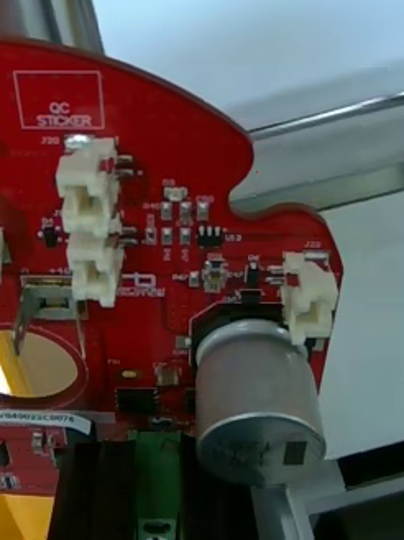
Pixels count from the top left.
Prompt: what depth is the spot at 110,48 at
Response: 195mm

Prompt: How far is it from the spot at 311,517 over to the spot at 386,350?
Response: 349mm

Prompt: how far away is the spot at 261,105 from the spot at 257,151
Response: 17mm

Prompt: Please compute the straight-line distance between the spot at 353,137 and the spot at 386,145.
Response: 11mm

